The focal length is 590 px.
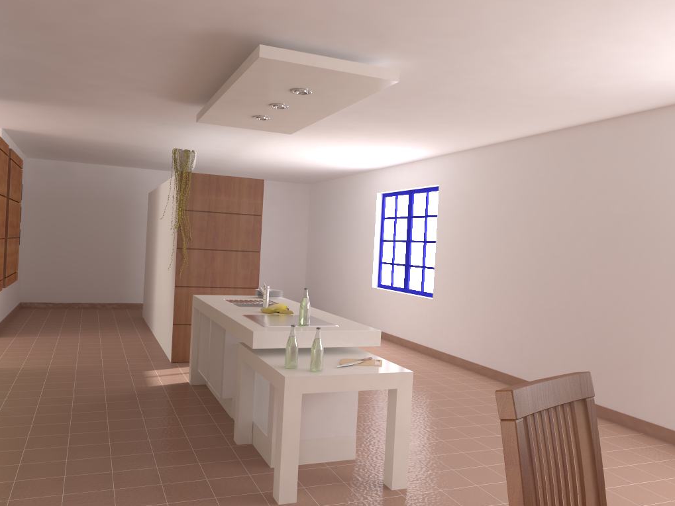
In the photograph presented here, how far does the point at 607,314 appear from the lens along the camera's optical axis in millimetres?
4878

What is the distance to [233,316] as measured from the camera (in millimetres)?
3954

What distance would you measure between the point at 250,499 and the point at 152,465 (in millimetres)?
718

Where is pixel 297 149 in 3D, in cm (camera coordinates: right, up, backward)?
(-51, 130, -739)

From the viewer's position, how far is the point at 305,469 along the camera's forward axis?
3.43 m

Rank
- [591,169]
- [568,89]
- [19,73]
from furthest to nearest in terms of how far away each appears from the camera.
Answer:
[591,169] > [19,73] > [568,89]

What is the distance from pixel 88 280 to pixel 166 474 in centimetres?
771

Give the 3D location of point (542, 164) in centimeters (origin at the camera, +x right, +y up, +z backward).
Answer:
(197, 85, -566)

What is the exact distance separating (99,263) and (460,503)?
8.66 metres

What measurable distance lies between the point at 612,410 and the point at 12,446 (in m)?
4.38

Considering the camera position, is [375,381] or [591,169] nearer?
[375,381]

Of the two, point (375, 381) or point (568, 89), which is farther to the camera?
point (568, 89)

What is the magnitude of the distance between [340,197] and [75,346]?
508cm

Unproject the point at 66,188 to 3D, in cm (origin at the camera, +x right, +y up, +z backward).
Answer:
(-460, 110, -997)

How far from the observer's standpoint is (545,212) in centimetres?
559

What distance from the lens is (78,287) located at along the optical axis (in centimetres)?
1009

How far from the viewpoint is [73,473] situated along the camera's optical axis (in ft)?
10.5

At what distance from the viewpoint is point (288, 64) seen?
3439 millimetres

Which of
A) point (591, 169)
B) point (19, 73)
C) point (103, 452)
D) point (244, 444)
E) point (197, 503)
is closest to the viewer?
point (197, 503)

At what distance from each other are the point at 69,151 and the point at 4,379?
452 cm

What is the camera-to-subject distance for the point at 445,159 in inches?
284

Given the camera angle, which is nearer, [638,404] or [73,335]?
[638,404]

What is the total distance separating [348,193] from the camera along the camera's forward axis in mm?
9900
